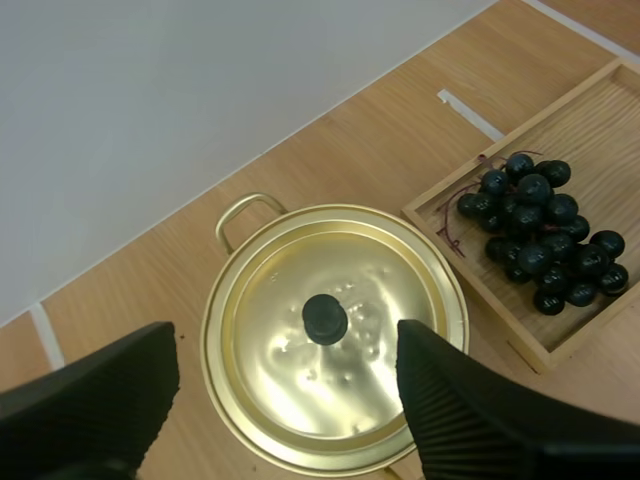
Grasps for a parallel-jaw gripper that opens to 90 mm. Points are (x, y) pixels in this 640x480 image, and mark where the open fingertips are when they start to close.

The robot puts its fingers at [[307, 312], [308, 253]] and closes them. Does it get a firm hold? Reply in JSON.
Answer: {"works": false, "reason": "finger_hits_object"}

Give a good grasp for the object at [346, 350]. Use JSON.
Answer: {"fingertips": [[300, 354], [360, 303]]}

